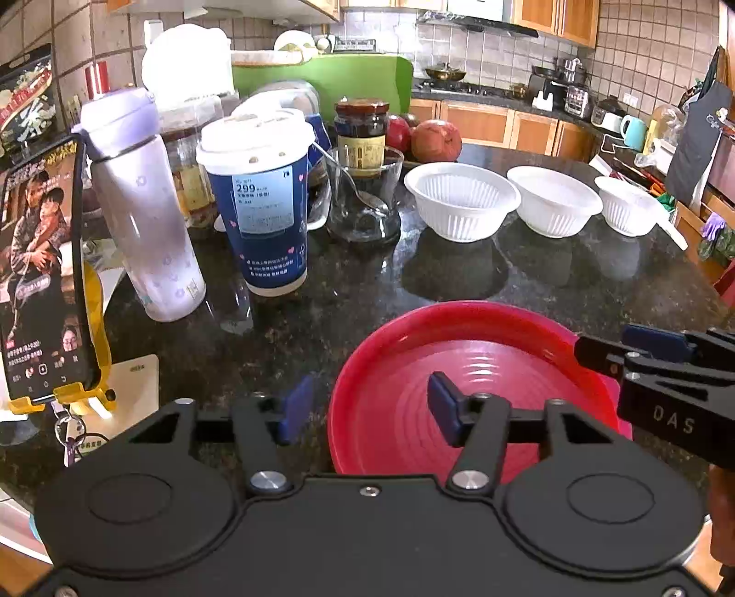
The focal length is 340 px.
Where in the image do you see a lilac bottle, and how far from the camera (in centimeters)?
(141, 206), 19.9 centimeters

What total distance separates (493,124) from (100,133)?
271.7 centimetres

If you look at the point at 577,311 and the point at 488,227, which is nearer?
the point at 577,311

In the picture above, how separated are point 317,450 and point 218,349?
0.115 meters

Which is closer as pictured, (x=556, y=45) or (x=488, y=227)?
(x=488, y=227)

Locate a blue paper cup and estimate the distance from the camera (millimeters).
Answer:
[262,201], 223 millimeters

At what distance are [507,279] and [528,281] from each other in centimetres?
2.3

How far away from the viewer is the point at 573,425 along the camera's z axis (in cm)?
7.8

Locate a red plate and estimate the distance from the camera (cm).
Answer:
(404, 368), 22.9 cm

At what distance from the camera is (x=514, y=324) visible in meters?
0.241

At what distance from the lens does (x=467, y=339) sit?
0.812 ft

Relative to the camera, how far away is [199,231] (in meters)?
0.362

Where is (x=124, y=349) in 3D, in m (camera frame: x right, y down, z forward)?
(-0.214, 0.043, 0.240)

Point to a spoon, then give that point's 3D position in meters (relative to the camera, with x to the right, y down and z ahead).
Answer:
(364, 198), at (-0.006, -0.104, 0.340)

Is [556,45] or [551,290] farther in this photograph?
[556,45]

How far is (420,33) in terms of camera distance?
2244 millimetres

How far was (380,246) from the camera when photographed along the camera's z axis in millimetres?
352

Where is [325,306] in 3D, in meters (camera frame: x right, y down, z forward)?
(-0.038, 0.006, 0.286)

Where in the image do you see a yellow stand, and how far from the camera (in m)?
(95, 325), 0.143 m

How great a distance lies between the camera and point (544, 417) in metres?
0.083

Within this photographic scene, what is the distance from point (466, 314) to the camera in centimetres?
24.8

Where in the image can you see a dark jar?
[362, 135]

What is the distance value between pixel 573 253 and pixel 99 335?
45.7cm
